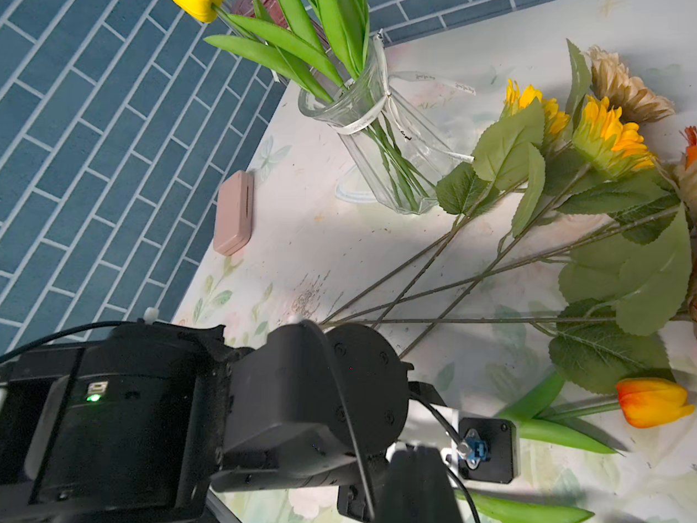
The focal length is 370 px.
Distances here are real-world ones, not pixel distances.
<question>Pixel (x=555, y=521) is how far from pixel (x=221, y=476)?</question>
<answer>23.9 centimeters</answer>
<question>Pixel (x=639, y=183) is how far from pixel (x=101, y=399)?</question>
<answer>38.4 centimeters</answer>
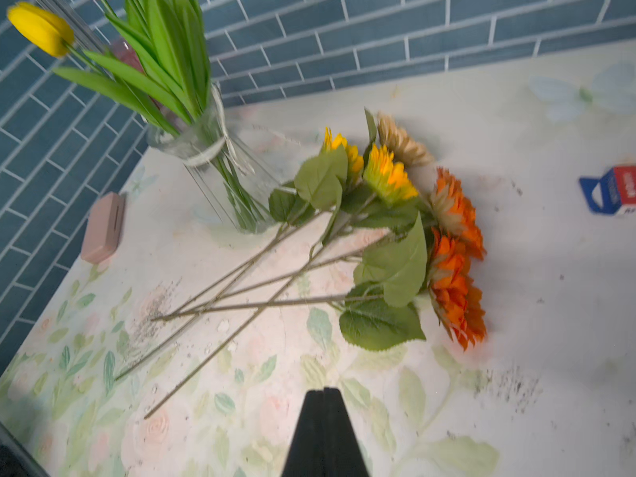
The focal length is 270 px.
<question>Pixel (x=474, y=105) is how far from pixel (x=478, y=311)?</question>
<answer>30.8 centimeters</answer>
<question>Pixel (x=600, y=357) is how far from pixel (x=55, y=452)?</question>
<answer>67.7 centimeters</answer>
